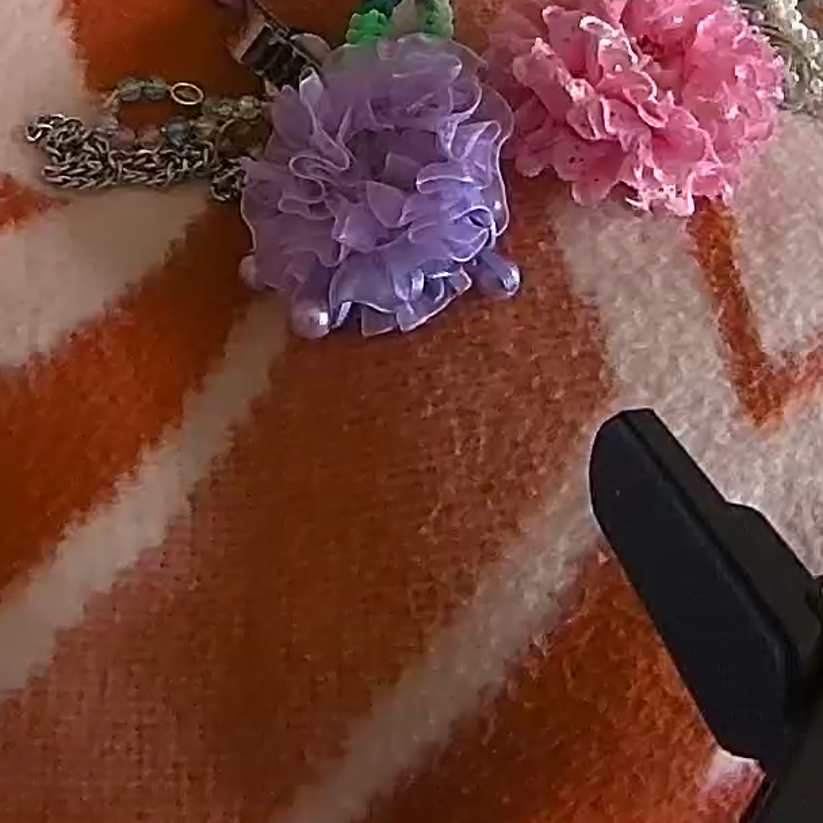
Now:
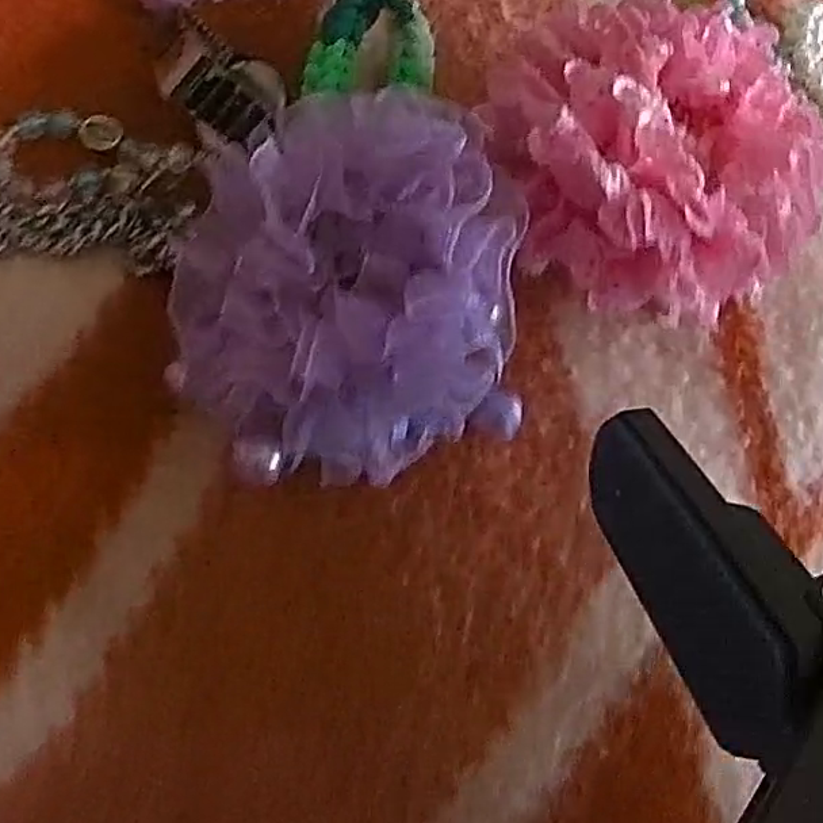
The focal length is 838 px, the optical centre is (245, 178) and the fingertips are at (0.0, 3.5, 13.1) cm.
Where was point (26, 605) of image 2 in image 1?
[128, 448]
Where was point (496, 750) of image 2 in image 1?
[508, 552]
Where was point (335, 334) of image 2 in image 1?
[366, 212]
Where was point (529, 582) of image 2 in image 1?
[532, 414]
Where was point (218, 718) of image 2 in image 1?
[281, 533]
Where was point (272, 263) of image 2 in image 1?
[317, 162]
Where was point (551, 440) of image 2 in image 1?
[548, 303]
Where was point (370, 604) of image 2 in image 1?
[402, 431]
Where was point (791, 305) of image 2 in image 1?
[762, 204]
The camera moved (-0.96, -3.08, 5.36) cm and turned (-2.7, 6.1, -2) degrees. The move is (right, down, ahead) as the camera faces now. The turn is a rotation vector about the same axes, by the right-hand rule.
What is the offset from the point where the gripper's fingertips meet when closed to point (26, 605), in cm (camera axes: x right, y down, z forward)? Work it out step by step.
Same point in image 1: (128, 448)
Lens distortion: too large to triangulate
Depth by eye ≈ 15.7 cm
Right of the camera ≈ -4.6 cm
Down from the camera ≈ 9.1 cm
Offset = (right, down, depth) - fingertips = (-4.6, 9.1, 15.7) - (0.0, 3.5, 13.1) = (-4.6, 5.6, 2.6) cm
Would closing now pinch that exact spot? no
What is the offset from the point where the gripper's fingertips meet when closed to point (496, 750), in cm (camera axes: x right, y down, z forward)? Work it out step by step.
Same point in image 1: (508, 552)
Lens distortion: too large to triangulate
Depth by eye ≈ 13.0 cm
Right of the camera ≈ 4.9 cm
Down from the camera ≈ 11.2 cm
Offset = (right, down, depth) - fingertips = (4.9, 11.2, 13.0) - (0.0, 3.5, 13.1) = (4.9, 7.7, -0.1) cm
Would closing now pinch that exact spot? no
